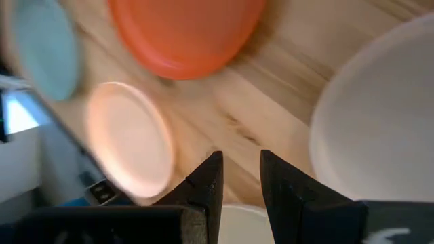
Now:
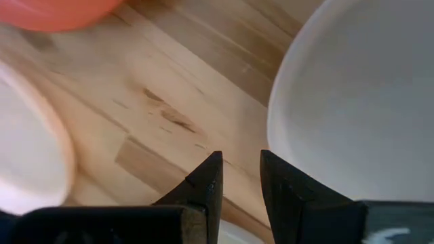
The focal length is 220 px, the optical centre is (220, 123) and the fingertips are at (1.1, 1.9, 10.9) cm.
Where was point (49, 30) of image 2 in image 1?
[178, 78]
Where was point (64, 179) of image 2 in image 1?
[166, 174]
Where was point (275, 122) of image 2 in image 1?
[317, 138]
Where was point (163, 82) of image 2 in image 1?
[240, 109]
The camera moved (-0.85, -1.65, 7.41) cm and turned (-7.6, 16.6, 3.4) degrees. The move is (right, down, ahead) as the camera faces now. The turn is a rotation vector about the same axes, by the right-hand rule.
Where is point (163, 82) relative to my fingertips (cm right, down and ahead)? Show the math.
Match in image 1: (240, 109)
Lens distortion: small, but the parallax is too slight for a reliable depth
Estimated depth ~ 16.3 cm
Right of the camera = (x - centre x) * depth / focal length = (163 - 220) * 16.3 / 220 = -4.2 cm
Down from the camera = (y - centre y) * depth / focal length = (82 - 123) * 16.3 / 220 = -3.0 cm
Offset = (right, down, depth) - fingertips = (-4.2, -3.0, 16.3) - (1.1, 1.9, 10.9) = (-5.3, -4.9, 5.4) cm
Is that point where the fingertips would close? no
